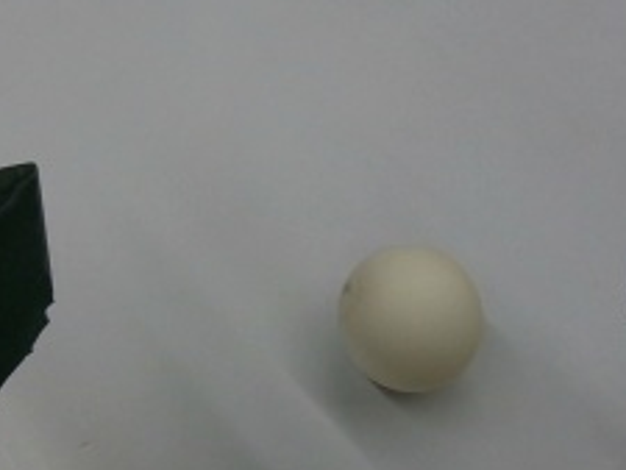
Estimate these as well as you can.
Input: Is the cream ball narrower than a width of 2 centimetres?
Output: nope
Input: To get the cream ball onto the white table cover at (257, 68), is the required image direction down or up?
Output: up
Input: Horizontally speaking, does the cream ball need to move left or right to be in the middle of the image?
Output: left
Input: On the image's horizontal axis, does the white table cover at (257, 68) fall left or right of the cream ball?
Output: left
